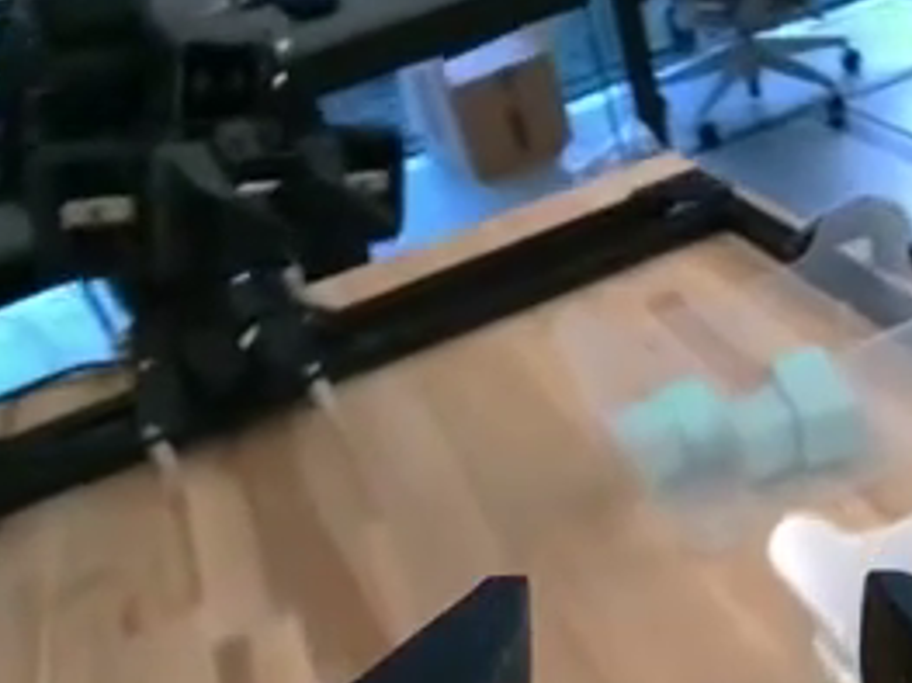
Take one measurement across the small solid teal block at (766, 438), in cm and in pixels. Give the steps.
Real size ≈ 4.2 cm
Endpoints: (756, 392), (775, 477)
Size in the image = √((775 - 756)² + (477 - 392)²) = 87 px
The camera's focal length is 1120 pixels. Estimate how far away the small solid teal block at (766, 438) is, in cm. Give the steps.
Distance = focal length · real size / size in the image = 1120 · 4.2 / 87 = 54.1 cm
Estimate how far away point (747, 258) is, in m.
0.768
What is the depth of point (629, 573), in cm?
52.8
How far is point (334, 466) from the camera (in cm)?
66.7
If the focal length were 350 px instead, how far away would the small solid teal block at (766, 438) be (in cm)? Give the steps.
Distance = focal length · real size / size in the image = 350 · 4.2 / 87 = 16.9 cm
